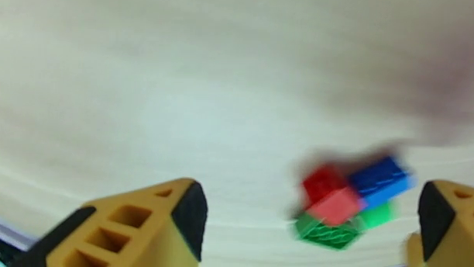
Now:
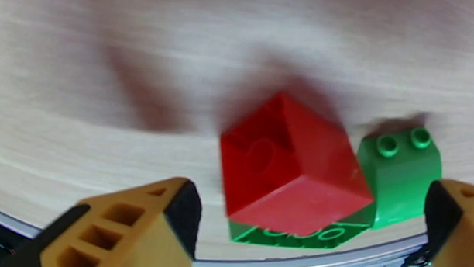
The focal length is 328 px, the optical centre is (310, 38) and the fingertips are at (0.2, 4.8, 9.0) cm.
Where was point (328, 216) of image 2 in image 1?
[345, 215]
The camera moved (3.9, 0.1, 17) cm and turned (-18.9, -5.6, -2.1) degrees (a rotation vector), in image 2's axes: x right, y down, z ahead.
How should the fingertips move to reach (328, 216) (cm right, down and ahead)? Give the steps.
In image 1: (345, 215)
Lens distortion: too large to triangulate
Estimated depth ≈ 9.7 cm
Right of the camera ≈ 0.6 cm
Down from the camera ≈ 6.0 cm
From the fingertips = (right, down, depth) − fingertips = (0.6, 6.0, 9.7) − (0.2, 4.8, 9.0) = (0.4, 1.2, 0.7) cm
If I closed now, would that point be between the fingertips? maybe
